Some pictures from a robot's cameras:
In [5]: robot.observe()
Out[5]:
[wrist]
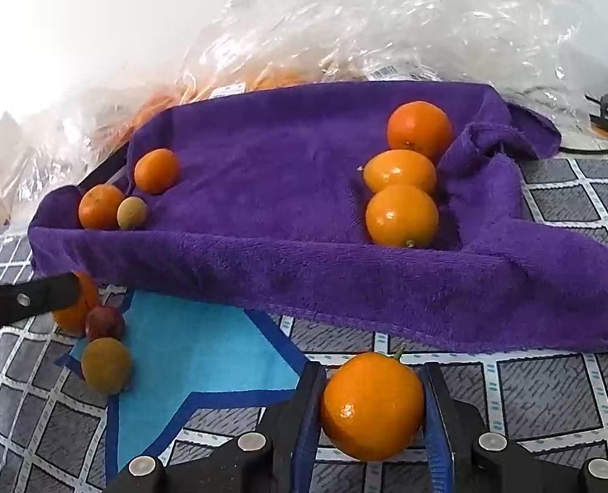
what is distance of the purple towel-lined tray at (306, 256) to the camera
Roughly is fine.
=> 5 in.
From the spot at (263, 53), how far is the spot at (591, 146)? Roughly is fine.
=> 14 in.
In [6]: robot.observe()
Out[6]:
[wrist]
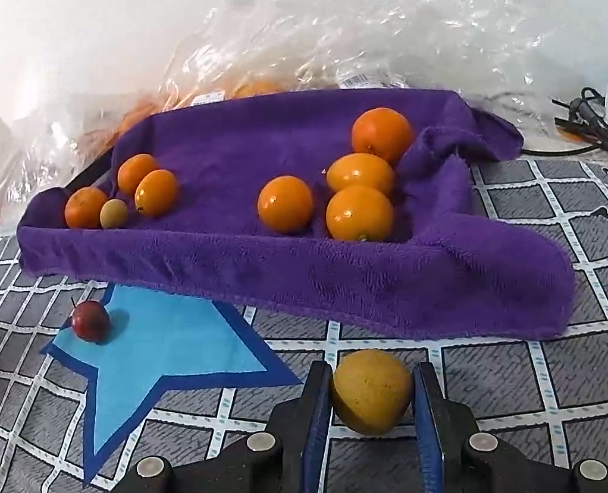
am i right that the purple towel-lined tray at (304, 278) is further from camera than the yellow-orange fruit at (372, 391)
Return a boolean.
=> True
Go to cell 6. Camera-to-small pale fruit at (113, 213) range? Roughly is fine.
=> 10 in.
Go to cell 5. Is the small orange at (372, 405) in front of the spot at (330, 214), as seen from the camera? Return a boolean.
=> True
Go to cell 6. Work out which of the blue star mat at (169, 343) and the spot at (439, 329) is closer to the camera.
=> The spot at (439, 329).
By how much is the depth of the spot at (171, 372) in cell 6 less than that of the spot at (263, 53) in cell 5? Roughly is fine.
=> 9 in.
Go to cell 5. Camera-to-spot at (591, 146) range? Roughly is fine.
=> 8 in.
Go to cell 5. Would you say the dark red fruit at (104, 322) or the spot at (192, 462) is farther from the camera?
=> The dark red fruit at (104, 322).
